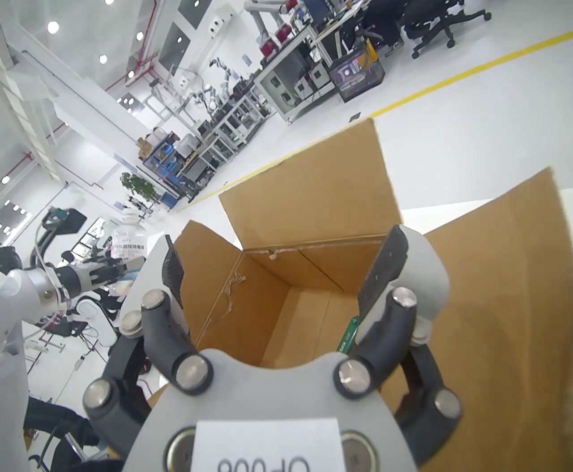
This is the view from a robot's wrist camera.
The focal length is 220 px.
Prompt: camera to the point at (58,62) distance pls
Reply in plain English.
Response: The depth is 467 centimeters.

Prompt: camera to the point at (236,132) distance pls
Reply in plain English.
Response: The depth is 464 centimeters.

Prompt: camera to the point at (159,97) distance pls
Reply in plain English.
Response: The depth is 490 centimeters.

Prompt: camera to the point at (231,44) distance pls
Reply in plain English.
Response: The depth is 568 centimeters.

Prompt: camera to the point at (233,236) distance pls
Reply in plain English.
Response: The depth is 242 centimeters.

Prompt: camera to the point at (321,263) distance pls
Reply in plain English.
Response: The depth is 33 centimeters.

Prompt: Camera-to-point at (284,262) range? Reply in plain English.
Response: The camera is 39 centimeters from the point at (284,262).

